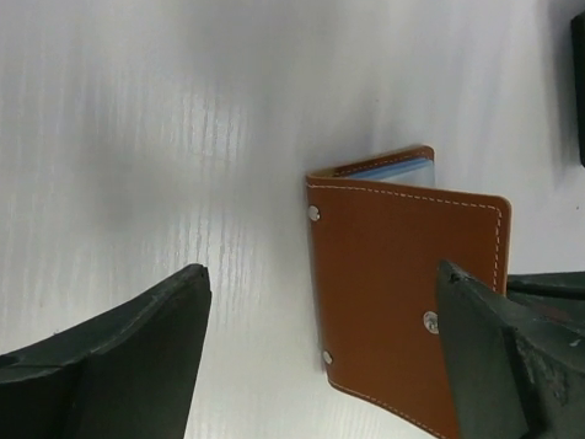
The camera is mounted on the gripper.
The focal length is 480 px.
<question>Which lies at a shorter distance from the camera: pixel <232, 130> or the blue card @ <407, 171>?</question>
<answer>Pixel <232, 130>.</answer>
<question>Is pixel <504, 283> more than 20 centimeters from where the picture was taken? (yes/no)</question>
<answer>No.</answer>
<question>Pixel <390, 143>: more than 32 centimeters from the lens or not? (yes/no)</question>
<answer>No.</answer>
<question>Which object lies further away from the lens, pixel <162, 255> or pixel <137, 341>?</question>
<answer>Pixel <162, 255>.</answer>
